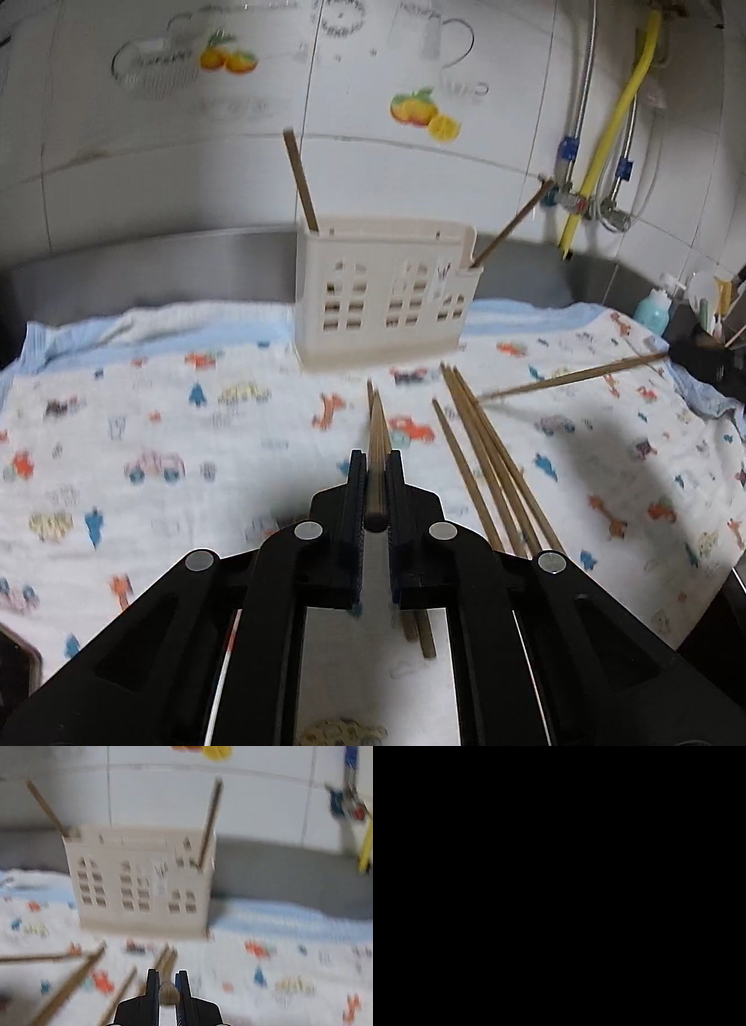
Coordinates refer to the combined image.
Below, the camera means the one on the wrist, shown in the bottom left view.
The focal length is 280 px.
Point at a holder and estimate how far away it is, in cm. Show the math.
Pixel: (142, 886)
Edge pixels: (71, 878), (211, 884)
Size in pixels = sqrt((211 - 71)^2 + (884 - 878)^2) = 140 px
Real size: about 18.6 cm
Depth = focal length * real size / size in pixels = 280 * 18.6 / 140 = 37.2 cm
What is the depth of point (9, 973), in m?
0.328
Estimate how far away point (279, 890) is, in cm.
45.0
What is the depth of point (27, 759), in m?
0.425
